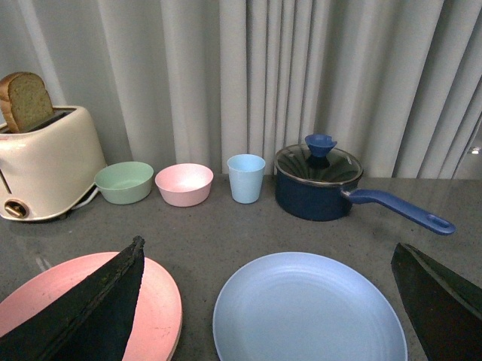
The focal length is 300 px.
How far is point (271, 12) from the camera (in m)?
0.536
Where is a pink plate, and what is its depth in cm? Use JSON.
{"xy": [158, 301], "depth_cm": 38.6}
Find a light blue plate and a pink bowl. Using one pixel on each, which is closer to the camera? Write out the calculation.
Light blue plate: at (309, 312), depth: about 39.1 cm
Pink bowl: at (184, 184), depth: about 66.3 cm
Compare the depths: 39.1 < 66.3
Answer: light blue plate
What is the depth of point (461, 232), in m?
0.546
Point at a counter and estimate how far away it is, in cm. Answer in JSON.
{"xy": [226, 226], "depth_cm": 55.5}
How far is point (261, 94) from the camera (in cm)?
61.7
